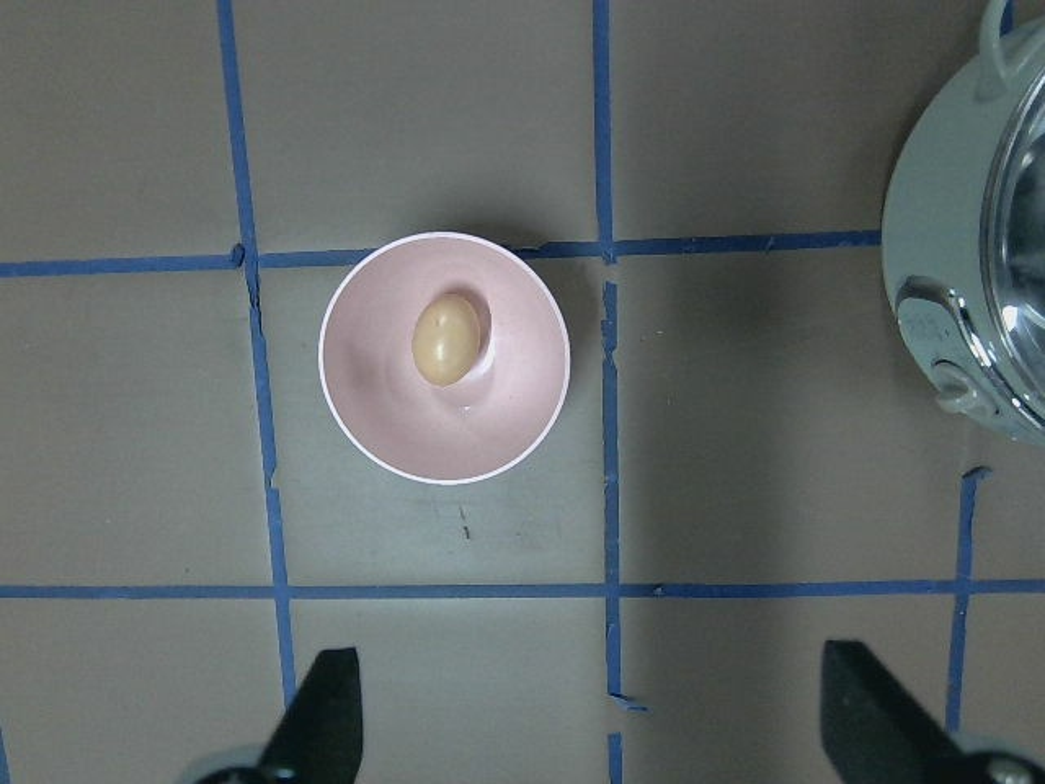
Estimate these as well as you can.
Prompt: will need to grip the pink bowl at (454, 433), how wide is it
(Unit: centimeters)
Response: ~15.2 centimeters.

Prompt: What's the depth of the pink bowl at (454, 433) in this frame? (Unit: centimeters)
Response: ~50.3 centimeters.

